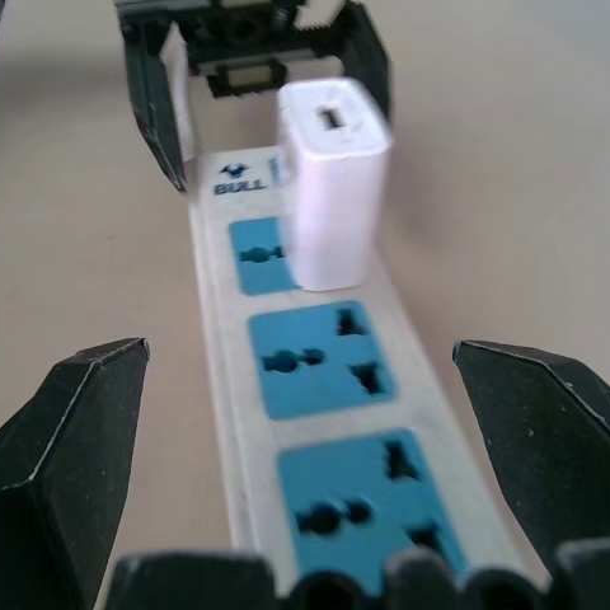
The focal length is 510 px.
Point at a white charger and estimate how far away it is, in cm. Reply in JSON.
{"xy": [336, 139], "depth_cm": 13.2}
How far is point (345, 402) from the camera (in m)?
0.13
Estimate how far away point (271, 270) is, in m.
0.16
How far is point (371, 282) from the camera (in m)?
0.16
